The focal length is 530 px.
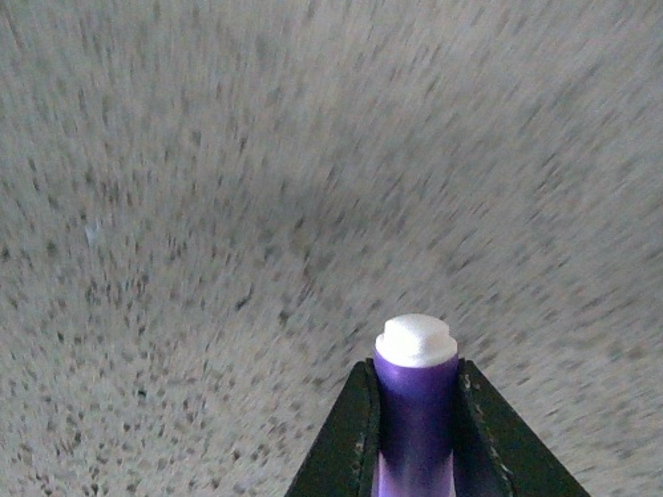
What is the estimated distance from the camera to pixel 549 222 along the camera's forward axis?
0.14 meters

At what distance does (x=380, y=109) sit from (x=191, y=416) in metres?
0.09

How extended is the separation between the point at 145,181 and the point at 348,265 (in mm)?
53

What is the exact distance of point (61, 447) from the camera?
0.13 metres

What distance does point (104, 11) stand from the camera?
5.20 inches

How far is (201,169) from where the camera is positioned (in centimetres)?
13.2

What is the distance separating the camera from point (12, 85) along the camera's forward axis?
131 millimetres

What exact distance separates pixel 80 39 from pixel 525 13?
4.38 inches

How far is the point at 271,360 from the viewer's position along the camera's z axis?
13.2 cm

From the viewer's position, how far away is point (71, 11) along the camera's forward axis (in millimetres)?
132

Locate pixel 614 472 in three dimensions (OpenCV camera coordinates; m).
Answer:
(0.077, 0.061, 0.137)

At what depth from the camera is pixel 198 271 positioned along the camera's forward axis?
0.13m

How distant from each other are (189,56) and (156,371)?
7.7 centimetres

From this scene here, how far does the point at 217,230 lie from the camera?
5.20 inches

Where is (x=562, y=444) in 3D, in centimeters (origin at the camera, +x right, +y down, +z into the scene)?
(6.2, 5.3, 13.7)

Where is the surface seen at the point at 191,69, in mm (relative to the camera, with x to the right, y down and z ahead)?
(-34, -43, 133)

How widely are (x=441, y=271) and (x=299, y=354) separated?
0.04 meters

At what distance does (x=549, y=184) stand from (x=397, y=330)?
7.3 centimetres
